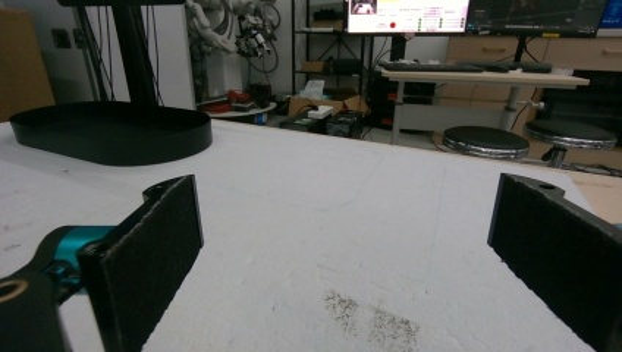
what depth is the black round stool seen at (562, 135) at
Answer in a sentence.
Along the camera's viewing axis, the black round stool seen at (562, 135) is 1252 millimeters out.
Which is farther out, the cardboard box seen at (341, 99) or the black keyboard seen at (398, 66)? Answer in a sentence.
Between the cardboard box seen at (341, 99) and the black keyboard seen at (398, 66), the object deeper in the scene is the cardboard box.
